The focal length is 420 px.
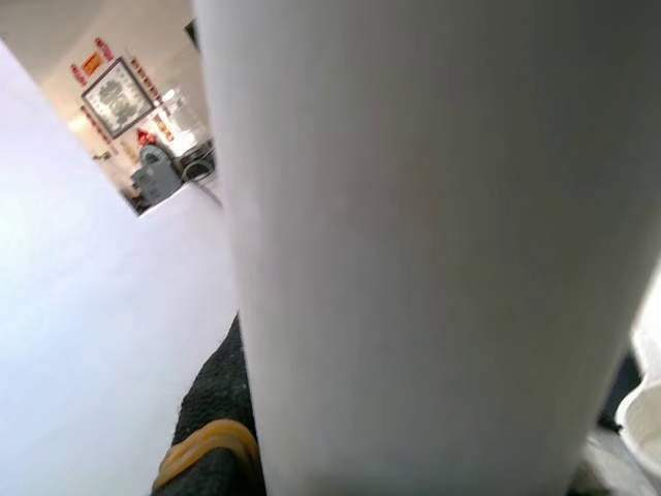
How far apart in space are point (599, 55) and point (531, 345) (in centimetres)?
3.7

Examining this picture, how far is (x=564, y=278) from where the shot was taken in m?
0.055

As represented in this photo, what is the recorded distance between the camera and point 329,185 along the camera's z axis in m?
0.055

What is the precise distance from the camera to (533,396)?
0.060 m

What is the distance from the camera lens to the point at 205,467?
2.41 inches

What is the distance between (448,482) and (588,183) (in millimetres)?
49

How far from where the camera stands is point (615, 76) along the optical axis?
5.1 centimetres

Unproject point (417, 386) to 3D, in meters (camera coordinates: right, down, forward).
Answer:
(0.012, 0.020, 0.059)

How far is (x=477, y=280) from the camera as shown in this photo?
0.181 feet

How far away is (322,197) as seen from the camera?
0.183 feet

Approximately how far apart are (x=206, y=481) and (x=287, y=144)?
0.160 ft

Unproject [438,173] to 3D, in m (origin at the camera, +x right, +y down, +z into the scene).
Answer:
(0.013, -0.009, 0.053)

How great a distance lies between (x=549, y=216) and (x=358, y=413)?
0.126ft

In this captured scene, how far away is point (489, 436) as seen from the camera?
0.063 meters

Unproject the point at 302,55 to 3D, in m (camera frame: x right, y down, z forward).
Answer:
(-0.004, -0.024, 0.053)

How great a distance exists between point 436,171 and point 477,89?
0.036 ft

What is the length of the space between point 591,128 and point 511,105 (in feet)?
0.034

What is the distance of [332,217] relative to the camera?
5.6 cm
